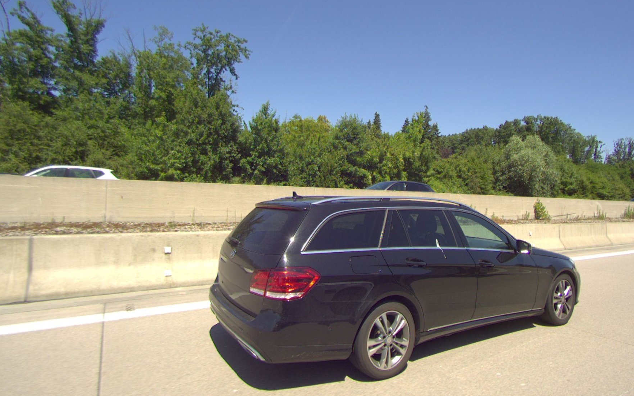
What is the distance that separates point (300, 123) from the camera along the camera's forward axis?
56477 millimetres

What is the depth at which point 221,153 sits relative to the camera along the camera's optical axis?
2956 cm

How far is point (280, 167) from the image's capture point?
33.1m

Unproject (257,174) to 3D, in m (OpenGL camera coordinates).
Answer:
(-5.18, 2.00, -31.15)

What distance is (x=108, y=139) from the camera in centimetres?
2881

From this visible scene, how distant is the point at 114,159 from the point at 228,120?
9442mm

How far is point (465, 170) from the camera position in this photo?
4584cm

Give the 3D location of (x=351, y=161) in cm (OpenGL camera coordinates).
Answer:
(366, 370, -3788)

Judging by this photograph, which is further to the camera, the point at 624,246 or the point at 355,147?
the point at 355,147

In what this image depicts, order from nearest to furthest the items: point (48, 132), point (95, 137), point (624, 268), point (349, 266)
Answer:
point (349, 266) < point (624, 268) < point (48, 132) < point (95, 137)

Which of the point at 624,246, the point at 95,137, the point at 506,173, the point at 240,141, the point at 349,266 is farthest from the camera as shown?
the point at 506,173

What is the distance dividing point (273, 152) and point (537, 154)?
3957 centimetres

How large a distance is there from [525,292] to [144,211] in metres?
7.50

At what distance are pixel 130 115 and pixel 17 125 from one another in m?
47.0

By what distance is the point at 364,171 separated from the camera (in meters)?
36.3

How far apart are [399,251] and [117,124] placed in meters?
30.5

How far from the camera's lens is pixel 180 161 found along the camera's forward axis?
28379mm

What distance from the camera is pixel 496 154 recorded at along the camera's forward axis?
54136mm

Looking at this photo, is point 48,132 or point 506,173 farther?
point 506,173

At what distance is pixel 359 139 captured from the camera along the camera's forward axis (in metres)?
37.7

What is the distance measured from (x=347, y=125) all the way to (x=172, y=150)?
59.6ft

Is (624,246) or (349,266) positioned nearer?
(349,266)

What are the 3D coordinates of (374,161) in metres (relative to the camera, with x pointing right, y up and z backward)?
(6.08, 3.75, -37.66)
